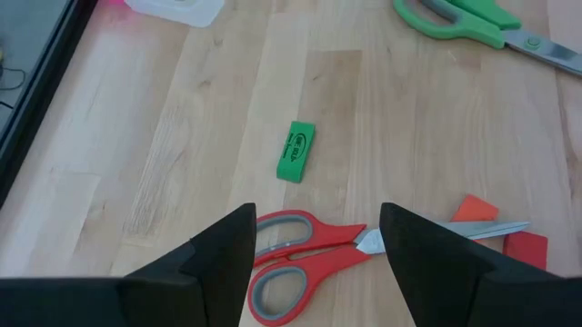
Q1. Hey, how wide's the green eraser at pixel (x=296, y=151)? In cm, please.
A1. Measured across, the green eraser at pixel (x=296, y=151) comes to 2.0 centimeters.

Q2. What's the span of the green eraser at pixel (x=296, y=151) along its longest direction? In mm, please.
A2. The longest measurement of the green eraser at pixel (x=296, y=151) is around 49 millimeters.

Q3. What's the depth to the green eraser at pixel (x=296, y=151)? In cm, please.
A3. The camera sees the green eraser at pixel (x=296, y=151) at a depth of 23.3 centimeters.

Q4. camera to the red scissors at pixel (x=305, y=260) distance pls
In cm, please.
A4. The red scissors at pixel (x=305, y=260) lies at roughly 20.0 centimeters from the camera.

